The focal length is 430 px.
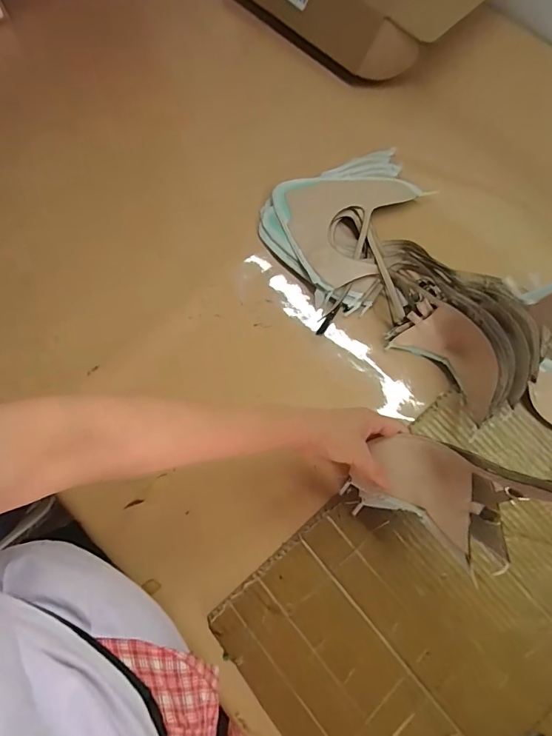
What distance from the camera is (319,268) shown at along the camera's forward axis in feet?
1.870

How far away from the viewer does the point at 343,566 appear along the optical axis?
0.473m

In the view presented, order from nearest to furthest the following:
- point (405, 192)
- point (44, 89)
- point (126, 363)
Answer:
point (126, 363) < point (405, 192) < point (44, 89)

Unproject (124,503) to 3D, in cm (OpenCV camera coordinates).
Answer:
(-17.3, 15.5, 49.0)

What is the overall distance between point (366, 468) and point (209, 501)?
189 mm

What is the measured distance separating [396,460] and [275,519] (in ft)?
0.500

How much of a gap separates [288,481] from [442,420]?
20.3 centimetres

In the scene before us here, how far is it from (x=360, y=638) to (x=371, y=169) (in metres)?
0.612

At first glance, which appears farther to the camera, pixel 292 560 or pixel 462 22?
pixel 462 22

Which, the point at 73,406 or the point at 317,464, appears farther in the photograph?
the point at 317,464

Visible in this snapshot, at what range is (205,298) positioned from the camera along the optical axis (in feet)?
1.911

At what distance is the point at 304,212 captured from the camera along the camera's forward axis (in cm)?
61.3

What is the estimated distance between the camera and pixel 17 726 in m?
0.194

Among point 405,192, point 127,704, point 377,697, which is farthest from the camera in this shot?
point 405,192

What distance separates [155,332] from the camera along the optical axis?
56.8cm

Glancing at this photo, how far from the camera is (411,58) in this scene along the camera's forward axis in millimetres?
673

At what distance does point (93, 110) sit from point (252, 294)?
57.0 cm

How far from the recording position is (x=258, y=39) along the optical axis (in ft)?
2.557

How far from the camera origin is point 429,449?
447 mm

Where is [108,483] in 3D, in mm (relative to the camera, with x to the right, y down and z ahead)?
(-193, 133, 494)

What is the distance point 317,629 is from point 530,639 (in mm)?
226

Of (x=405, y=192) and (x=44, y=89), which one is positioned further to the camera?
(x=44, y=89)

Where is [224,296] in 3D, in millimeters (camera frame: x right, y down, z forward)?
(-70, -97, 584)
